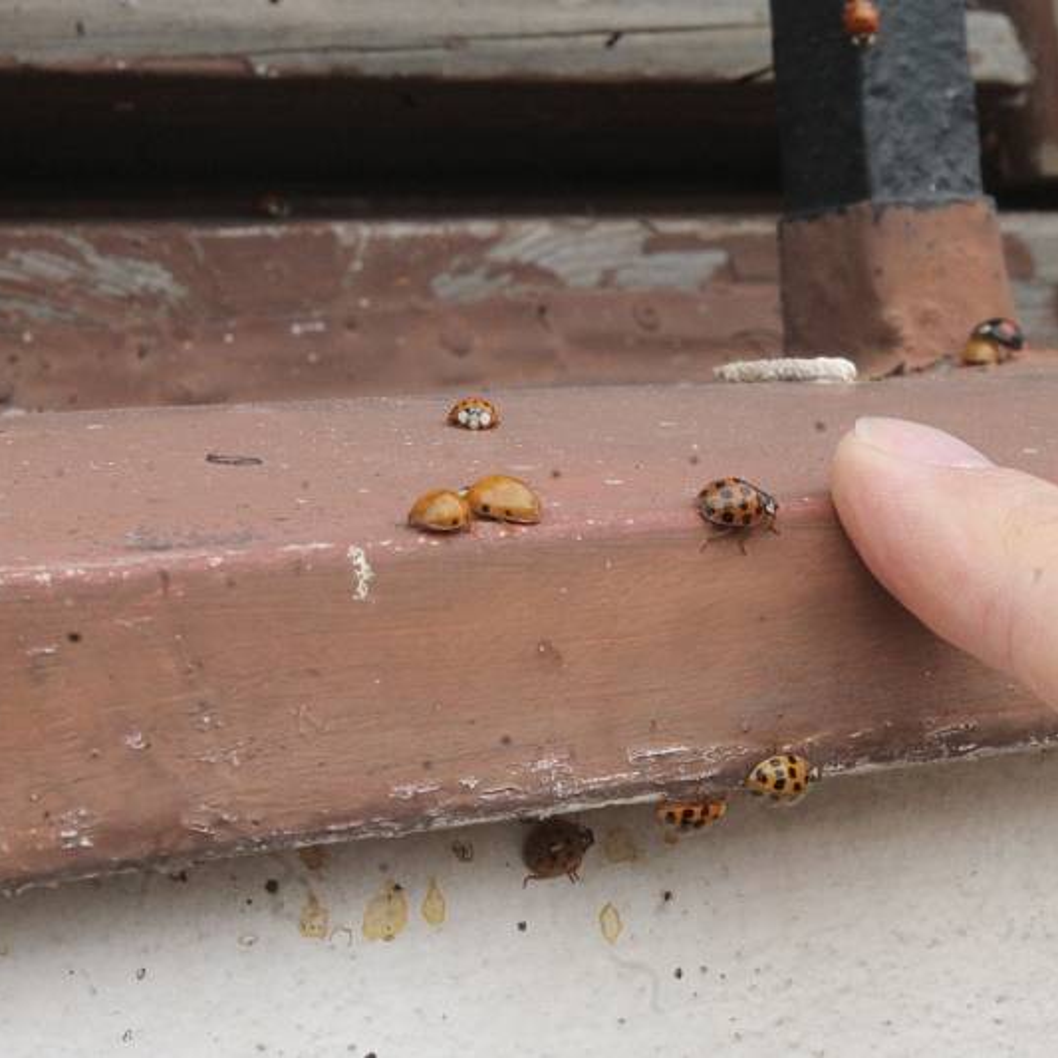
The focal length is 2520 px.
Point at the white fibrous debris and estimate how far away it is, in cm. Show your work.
Location: (789, 370)
Edge pixels: (713, 370), (856, 370)
Size in the image = 856 − 713 = 143 px
Physical size ≈ 1.4 cm
Distance = focal length × physical size / size in the image = 2520 × 1.4 / 143 = 24.7 cm
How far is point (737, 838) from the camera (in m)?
0.211
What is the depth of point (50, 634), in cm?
17.4
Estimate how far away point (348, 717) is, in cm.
18.2
